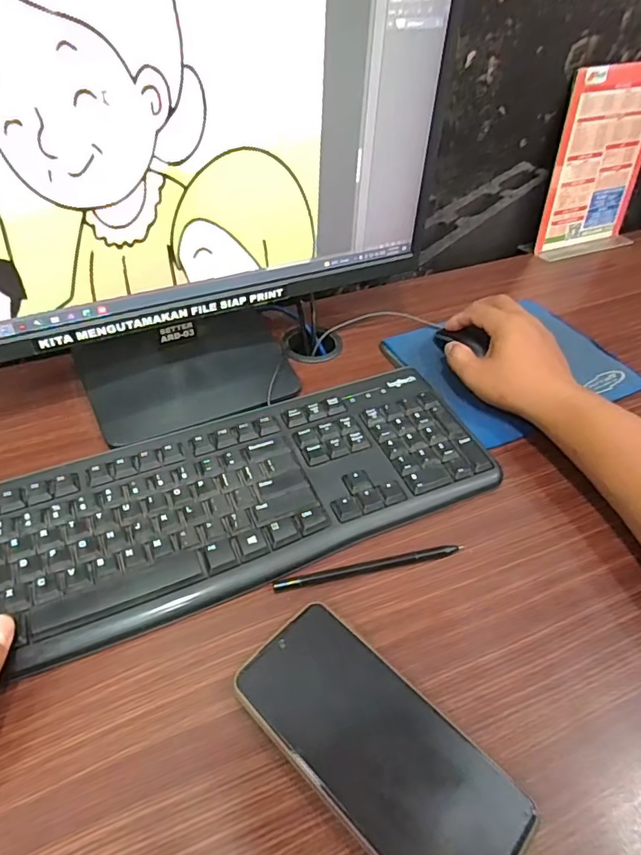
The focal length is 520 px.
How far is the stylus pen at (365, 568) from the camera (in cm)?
36.9
